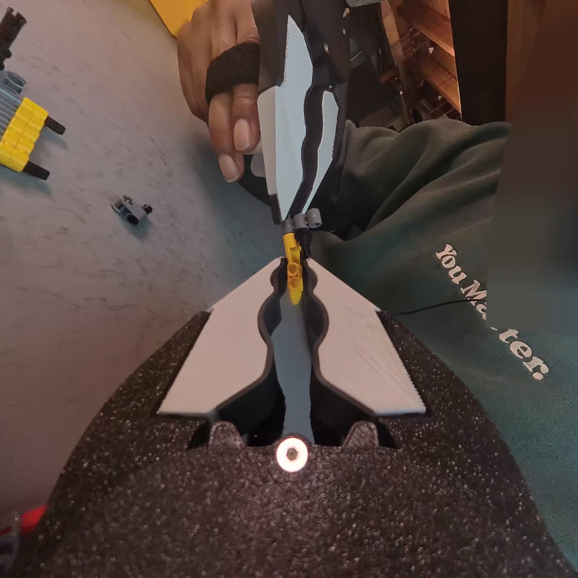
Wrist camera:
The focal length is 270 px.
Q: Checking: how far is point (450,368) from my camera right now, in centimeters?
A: 21.1
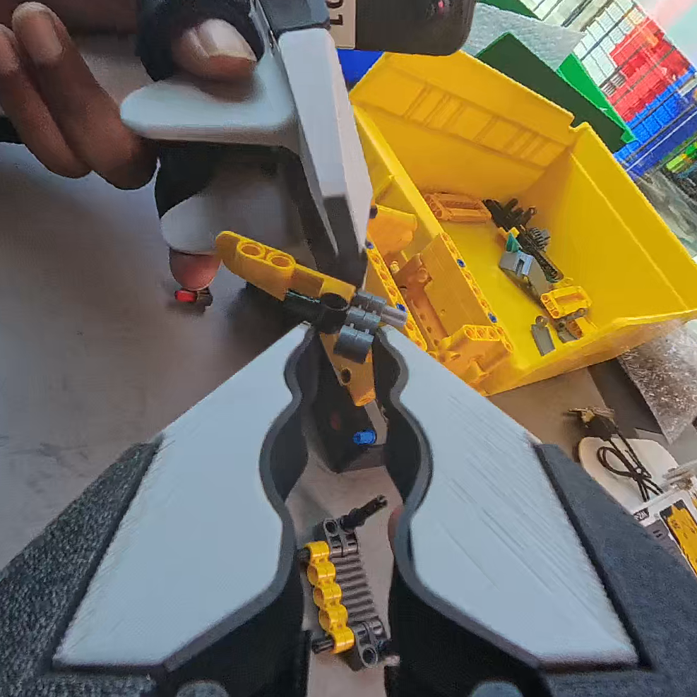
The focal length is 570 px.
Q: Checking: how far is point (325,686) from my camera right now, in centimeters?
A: 18.9
